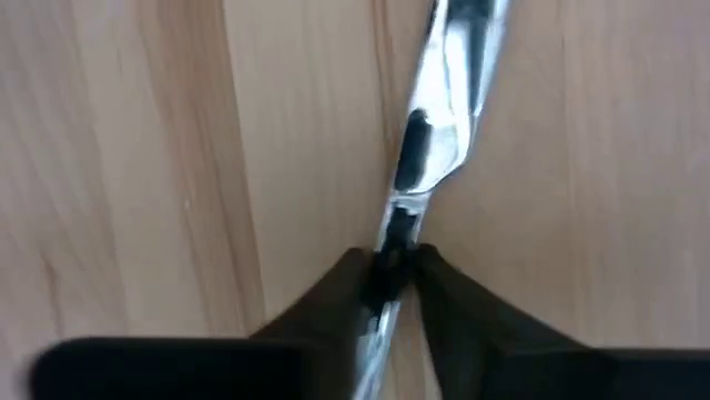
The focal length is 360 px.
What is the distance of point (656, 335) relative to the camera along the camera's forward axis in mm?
107

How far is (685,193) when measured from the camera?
0.098m

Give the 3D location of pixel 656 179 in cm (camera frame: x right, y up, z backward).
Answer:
(8.3, 0.6, -9.8)

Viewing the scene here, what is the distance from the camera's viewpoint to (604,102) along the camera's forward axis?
0.096 metres

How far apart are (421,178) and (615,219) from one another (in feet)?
0.186

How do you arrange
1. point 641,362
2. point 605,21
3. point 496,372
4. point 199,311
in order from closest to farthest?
point 641,362, point 496,372, point 605,21, point 199,311

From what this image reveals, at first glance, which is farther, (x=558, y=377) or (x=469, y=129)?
(x=469, y=129)

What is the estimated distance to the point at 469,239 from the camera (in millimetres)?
106

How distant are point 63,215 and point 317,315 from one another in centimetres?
10.0

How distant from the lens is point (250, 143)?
105 millimetres

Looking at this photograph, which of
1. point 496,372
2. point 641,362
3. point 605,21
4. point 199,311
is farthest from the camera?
point 199,311

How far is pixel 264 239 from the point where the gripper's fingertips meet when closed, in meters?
0.039

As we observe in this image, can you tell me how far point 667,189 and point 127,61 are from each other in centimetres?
15.7

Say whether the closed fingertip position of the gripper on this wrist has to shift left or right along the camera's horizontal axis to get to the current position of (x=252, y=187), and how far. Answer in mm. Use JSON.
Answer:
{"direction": "left", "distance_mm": 42}

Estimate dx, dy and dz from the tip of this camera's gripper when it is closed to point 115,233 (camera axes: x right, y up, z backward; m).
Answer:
(-0.087, 0.008, -0.004)

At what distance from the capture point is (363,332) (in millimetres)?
105

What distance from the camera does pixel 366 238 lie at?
0.109 m

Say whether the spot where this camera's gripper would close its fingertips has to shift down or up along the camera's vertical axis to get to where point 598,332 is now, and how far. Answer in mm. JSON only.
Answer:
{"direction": "down", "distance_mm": 21}

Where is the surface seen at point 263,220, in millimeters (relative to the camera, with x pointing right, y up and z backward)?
(-28, -6, -110)

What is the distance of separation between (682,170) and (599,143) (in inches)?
0.93

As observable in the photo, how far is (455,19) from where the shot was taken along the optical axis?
95 millimetres

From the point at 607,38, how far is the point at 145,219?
14.1cm

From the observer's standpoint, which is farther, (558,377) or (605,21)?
(605,21)

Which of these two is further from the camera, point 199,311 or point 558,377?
point 199,311

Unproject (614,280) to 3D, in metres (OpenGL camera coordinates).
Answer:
(0.076, -0.023, -0.105)

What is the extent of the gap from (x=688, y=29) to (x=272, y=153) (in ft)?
0.376

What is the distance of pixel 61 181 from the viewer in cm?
11.1
